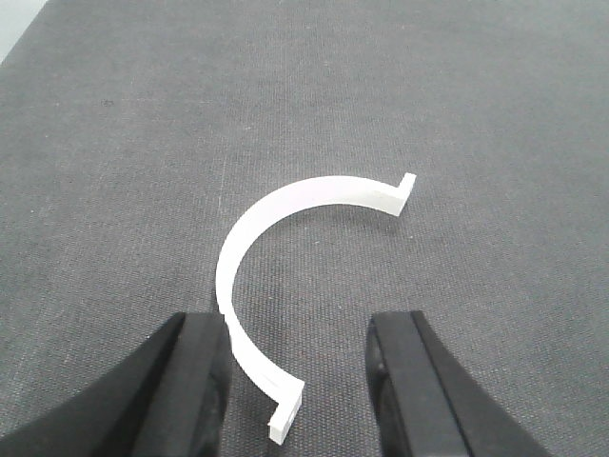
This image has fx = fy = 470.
Please tell me whether the spot at 381,88 or the spot at 216,207 is farther from the camera.
Answer:
The spot at 381,88.
Please tell me whether the spot at 243,177 or the spot at 46,101 is farther from the camera.
Answer:
The spot at 46,101.
Please tell me whether the spot at 181,305 or the spot at 108,204 is farther from the camera.
Answer:
The spot at 108,204.
The spot at 427,33 closer than 70 cm to the lens?
Answer:
Yes.
How far do you reckon the spot at 108,204 is from the spot at 216,207? Answer in centimeters.
Answer:
Around 7.8 cm.
